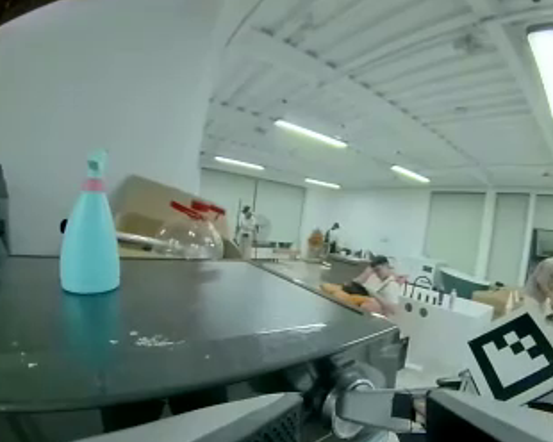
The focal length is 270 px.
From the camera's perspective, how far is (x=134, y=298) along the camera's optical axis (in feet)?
1.152

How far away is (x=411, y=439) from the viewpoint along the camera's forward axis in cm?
14.4

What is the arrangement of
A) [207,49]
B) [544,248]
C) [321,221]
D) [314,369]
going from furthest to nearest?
1. [321,221]
2. [544,248]
3. [207,49]
4. [314,369]

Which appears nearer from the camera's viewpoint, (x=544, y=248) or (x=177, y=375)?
(x=177, y=375)

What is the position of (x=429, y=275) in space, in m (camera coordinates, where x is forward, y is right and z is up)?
(4.494, 2.891, -1.032)

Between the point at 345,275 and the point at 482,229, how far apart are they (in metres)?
2.755

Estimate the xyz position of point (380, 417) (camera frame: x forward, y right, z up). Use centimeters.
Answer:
(16.0, 7.0, -15.1)

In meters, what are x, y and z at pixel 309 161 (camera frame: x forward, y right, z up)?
(5.731, 0.662, 1.279)

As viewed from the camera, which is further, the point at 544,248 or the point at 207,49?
the point at 544,248

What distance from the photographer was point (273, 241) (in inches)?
250.40

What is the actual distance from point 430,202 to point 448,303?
2863 mm

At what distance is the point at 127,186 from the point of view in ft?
4.760

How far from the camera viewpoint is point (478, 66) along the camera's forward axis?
6.126 ft

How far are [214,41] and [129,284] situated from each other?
2.007 m

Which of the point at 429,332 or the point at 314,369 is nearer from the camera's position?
the point at 314,369

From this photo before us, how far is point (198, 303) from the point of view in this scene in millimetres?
357

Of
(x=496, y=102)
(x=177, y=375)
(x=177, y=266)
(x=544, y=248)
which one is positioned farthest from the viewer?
(x=544, y=248)

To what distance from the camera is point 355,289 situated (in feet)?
8.468

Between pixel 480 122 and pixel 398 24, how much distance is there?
1.874 metres

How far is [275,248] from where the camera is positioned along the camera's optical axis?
633.9 centimetres

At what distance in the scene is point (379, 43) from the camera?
213.6 centimetres

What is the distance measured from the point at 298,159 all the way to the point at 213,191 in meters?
2.264

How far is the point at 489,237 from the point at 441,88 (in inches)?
122.59
